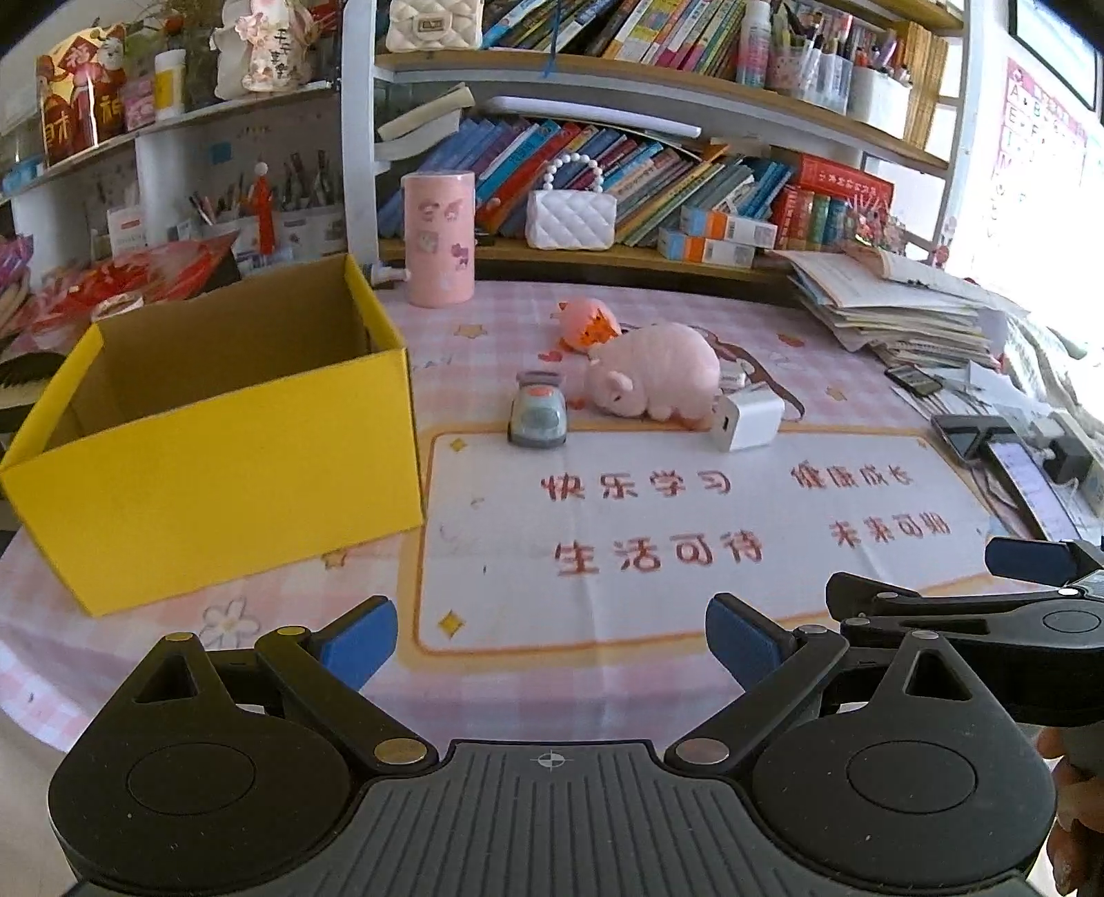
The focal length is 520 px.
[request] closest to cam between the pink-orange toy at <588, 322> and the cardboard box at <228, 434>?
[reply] The cardboard box.
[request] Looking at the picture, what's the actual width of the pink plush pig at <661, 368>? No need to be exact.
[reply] 10 cm.
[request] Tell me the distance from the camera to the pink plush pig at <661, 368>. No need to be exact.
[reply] 38 cm.
